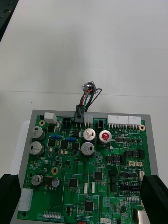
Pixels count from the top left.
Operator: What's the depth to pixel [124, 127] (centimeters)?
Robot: 21.0 centimeters
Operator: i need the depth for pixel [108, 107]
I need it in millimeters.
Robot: 380 millimeters
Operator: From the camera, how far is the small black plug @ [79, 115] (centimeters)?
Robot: 20.8 centimeters
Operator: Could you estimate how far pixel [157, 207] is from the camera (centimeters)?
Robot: 7.9 centimeters
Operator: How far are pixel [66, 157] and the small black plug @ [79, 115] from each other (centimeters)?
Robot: 6.5 centimeters
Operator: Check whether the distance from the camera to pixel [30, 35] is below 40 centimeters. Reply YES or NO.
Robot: NO
